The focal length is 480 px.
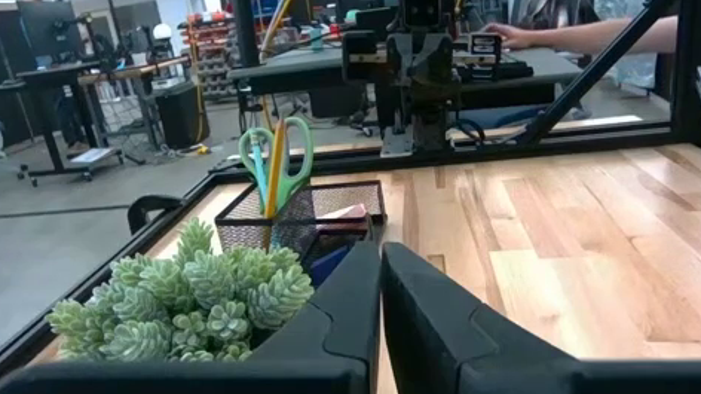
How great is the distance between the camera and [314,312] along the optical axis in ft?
0.236

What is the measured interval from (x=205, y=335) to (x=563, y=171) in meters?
0.561

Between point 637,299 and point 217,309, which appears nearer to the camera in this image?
point 217,309

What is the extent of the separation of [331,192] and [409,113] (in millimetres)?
240

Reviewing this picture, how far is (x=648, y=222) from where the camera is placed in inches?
19.53

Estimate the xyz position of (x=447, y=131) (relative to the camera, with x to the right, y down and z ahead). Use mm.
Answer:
(152, -103, 759)

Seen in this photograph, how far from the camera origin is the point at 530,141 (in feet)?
2.379

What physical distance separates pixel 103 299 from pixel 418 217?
39.6 cm

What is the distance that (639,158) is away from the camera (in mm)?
660

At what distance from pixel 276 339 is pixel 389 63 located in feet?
1.821

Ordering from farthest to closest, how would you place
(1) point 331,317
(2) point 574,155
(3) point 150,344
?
(2) point 574,155 > (3) point 150,344 > (1) point 331,317

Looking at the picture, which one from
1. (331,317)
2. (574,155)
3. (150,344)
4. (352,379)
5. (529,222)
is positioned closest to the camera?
(352,379)

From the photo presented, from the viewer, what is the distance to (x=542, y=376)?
39mm

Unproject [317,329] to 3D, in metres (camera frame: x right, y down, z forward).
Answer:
(-0.005, 0.018, 0.067)

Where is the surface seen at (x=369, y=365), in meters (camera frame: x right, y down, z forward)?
(0.002, 0.021, 0.062)

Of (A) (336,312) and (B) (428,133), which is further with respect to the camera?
(B) (428,133)

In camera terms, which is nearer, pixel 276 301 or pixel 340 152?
pixel 276 301

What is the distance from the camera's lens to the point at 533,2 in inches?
96.14

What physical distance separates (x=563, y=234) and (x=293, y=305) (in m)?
0.359

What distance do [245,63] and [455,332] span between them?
3.591 feet

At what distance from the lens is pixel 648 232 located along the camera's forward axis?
0.477 meters

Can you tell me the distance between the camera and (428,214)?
581 millimetres

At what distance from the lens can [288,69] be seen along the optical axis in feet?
3.557
